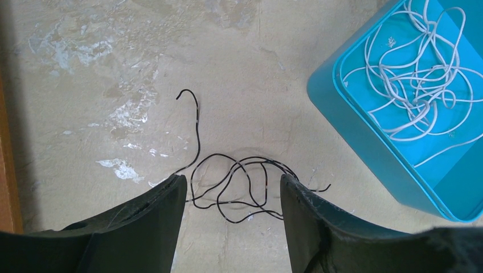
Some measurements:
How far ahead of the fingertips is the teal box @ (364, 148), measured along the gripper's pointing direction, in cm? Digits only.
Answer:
7
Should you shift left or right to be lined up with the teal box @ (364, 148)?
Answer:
right
